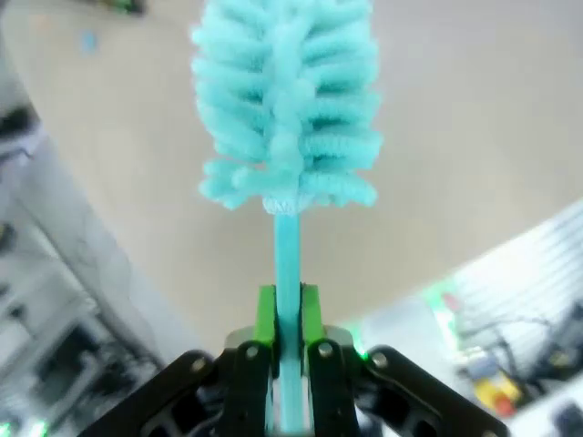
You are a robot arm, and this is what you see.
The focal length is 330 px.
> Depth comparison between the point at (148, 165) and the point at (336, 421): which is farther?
The point at (148, 165)
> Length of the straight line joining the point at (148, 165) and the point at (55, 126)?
~13.8 centimetres
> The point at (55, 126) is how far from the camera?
~29.2 centimetres
